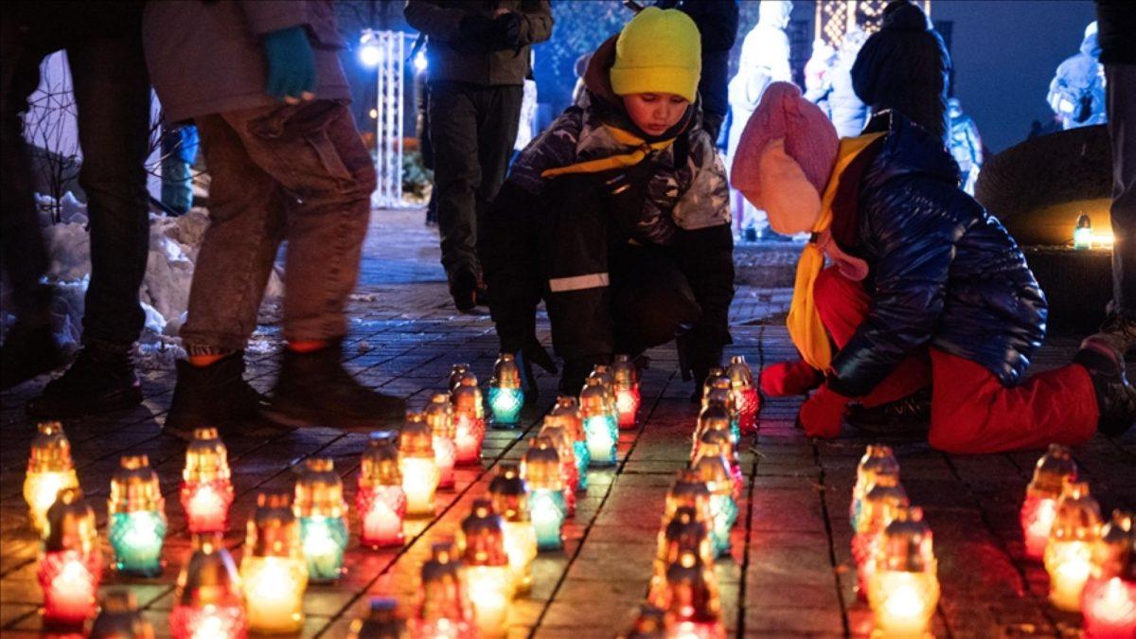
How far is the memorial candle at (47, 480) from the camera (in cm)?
369.5
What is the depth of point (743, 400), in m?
5.123
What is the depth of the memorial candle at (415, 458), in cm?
384.6
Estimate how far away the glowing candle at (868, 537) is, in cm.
316.0
